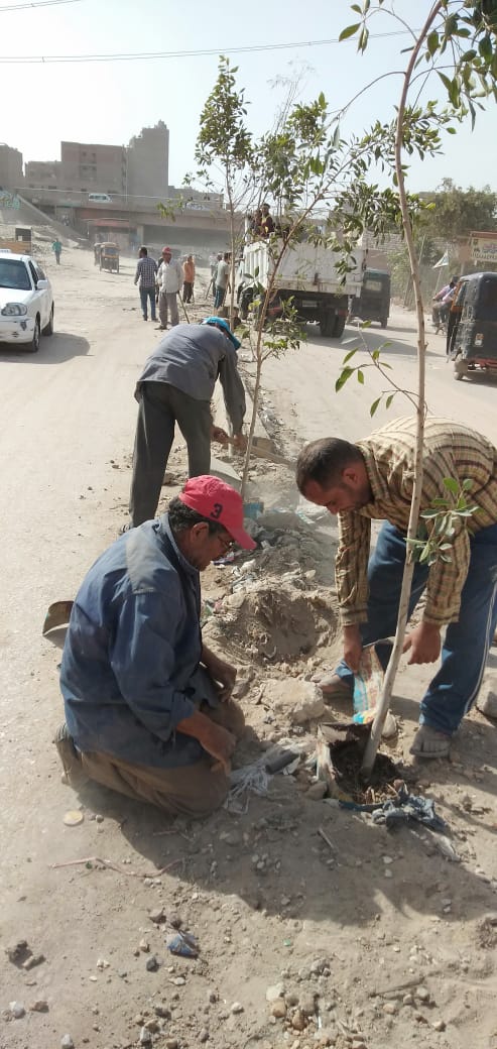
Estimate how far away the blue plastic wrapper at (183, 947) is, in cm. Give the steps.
Endpoints: (167, 948), (198, 948)
Physical size ≈ 9.9 cm
Size in pixels = 198 - 167 = 31 px
Focal length ≈ 730 px
Depth = focal length * physical size / size in pixels = 730 * 9.9 / 31 = 233.1 cm
